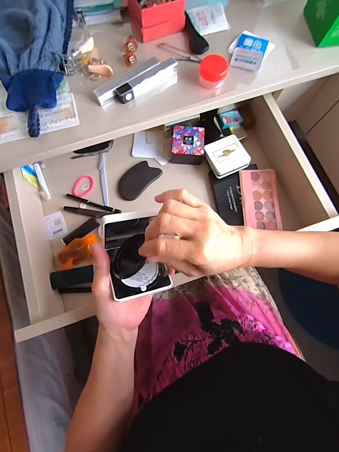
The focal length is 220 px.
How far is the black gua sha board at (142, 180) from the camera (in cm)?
47.6
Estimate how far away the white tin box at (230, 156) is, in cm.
46.6
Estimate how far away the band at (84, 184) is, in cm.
47.9
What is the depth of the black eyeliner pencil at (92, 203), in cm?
46.5
